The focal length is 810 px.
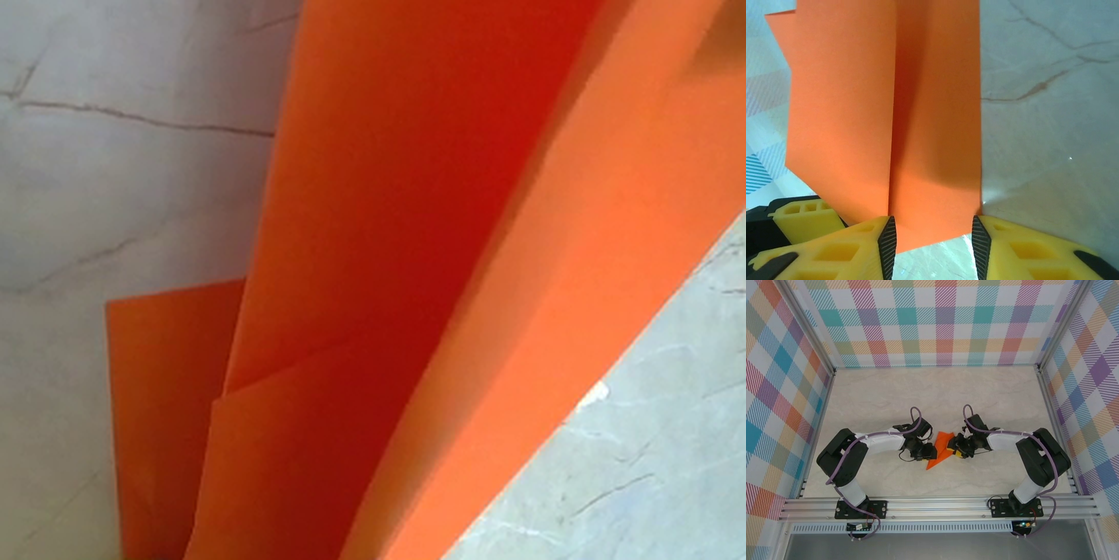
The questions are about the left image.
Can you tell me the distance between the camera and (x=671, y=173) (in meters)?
0.116

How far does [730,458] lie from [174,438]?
11.7cm

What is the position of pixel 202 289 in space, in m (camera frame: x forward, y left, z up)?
(0.082, 0.018, -0.001)

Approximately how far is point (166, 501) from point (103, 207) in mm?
36

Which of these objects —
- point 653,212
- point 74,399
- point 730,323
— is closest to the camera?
point 74,399

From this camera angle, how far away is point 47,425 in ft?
0.253

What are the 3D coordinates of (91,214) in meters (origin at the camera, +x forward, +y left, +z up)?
(0.072, 0.026, 0.006)

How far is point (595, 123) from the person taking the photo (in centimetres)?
10.1

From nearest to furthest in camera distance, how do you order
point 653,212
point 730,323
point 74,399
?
1. point 74,399
2. point 653,212
3. point 730,323

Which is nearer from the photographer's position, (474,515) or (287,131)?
(287,131)

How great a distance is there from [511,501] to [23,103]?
93 mm

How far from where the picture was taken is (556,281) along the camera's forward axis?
110 millimetres

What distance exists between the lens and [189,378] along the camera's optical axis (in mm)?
85

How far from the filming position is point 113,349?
79 millimetres

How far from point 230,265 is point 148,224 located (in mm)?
10

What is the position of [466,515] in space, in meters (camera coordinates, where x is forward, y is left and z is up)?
(0.120, -0.013, -0.035)

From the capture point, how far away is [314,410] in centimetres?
9.3

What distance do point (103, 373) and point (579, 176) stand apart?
0.062 metres

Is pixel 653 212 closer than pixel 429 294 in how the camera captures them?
No

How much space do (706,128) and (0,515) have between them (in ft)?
0.334

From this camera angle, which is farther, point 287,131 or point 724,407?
point 724,407

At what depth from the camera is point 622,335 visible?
4.93 inches

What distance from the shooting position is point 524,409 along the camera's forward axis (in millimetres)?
118
